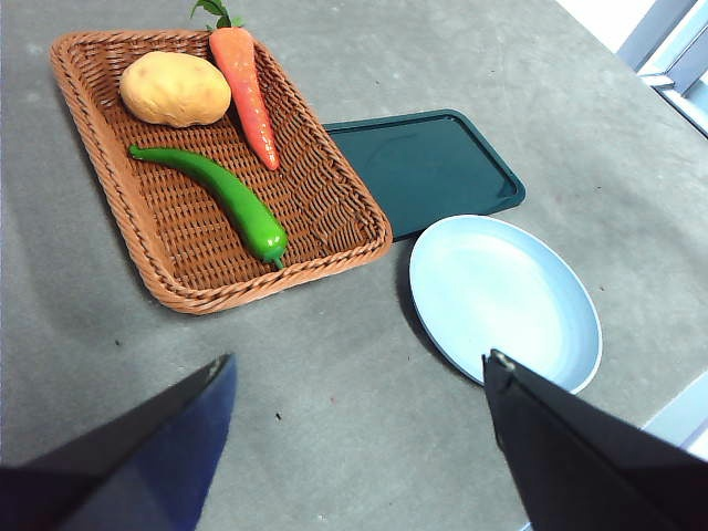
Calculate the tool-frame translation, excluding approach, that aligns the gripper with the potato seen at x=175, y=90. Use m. Left: 0.157 m / up: 0.062 m.
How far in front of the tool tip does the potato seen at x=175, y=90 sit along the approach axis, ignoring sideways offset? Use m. 0.335 m.
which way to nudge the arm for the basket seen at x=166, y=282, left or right Left.
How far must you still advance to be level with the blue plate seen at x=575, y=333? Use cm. 31.2 cm.
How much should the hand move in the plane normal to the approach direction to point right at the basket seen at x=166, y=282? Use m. Left: 0.124 m / down: 0.049 m.
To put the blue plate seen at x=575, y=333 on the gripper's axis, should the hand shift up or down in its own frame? Down.
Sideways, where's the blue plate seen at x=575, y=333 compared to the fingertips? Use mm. Right: 203 mm.
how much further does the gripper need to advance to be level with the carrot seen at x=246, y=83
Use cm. 37.8 cm.
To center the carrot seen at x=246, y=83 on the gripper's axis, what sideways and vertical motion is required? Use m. Left: 0.107 m / up: 0.067 m.
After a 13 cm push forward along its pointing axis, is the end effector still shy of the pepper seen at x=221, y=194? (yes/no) Yes.
